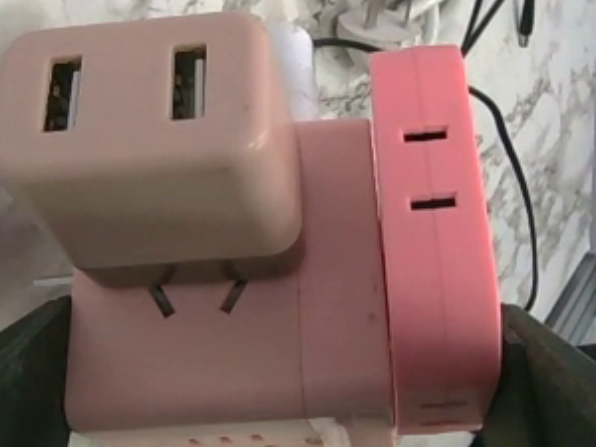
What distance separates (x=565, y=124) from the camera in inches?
24.80

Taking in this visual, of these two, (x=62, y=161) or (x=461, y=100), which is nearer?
(x=62, y=161)

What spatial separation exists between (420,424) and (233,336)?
0.036m

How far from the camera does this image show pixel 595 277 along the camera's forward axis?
2.554 feet

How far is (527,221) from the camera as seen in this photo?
1.881 ft

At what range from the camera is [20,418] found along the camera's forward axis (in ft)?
0.397

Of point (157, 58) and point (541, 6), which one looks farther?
point (541, 6)

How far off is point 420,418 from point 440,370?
0.048 ft

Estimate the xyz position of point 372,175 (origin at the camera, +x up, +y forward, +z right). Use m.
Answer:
(0.008, 0.137, 0.013)

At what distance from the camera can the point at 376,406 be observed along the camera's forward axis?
0.127 meters

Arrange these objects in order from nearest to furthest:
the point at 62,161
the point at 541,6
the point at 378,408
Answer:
the point at 62,161 < the point at 378,408 < the point at 541,6

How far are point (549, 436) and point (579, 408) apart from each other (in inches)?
0.62

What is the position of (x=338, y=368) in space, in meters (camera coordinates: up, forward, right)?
(-0.024, 0.128, 0.007)

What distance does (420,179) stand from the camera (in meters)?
0.127

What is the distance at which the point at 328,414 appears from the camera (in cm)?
12.8

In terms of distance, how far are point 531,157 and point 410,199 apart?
46.1 cm

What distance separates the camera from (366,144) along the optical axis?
0.141 m

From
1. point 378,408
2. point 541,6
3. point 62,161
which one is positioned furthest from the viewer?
point 541,6

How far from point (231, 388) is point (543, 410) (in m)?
0.050

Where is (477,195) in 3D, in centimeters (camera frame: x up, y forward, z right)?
(0.5, 12.6, 2.9)

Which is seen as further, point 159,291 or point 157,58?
point 159,291

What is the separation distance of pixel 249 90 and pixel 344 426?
0.197ft

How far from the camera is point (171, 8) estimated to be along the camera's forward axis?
227 mm
